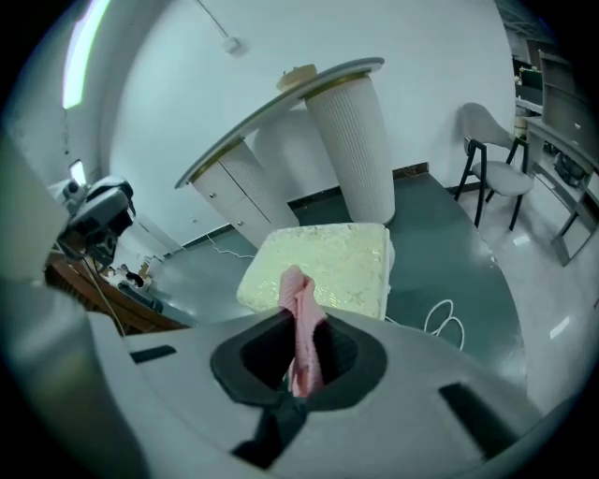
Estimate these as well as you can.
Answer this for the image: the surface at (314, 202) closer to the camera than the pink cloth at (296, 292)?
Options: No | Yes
No
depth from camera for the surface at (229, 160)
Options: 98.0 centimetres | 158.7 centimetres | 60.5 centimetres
60.5 centimetres
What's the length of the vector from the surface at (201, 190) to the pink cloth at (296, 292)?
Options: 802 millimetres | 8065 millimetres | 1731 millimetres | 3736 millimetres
802 millimetres
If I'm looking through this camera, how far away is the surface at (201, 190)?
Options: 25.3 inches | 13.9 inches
25.3 inches
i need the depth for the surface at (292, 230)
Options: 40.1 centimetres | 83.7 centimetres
40.1 centimetres
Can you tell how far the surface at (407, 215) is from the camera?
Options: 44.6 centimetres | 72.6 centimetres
72.6 centimetres
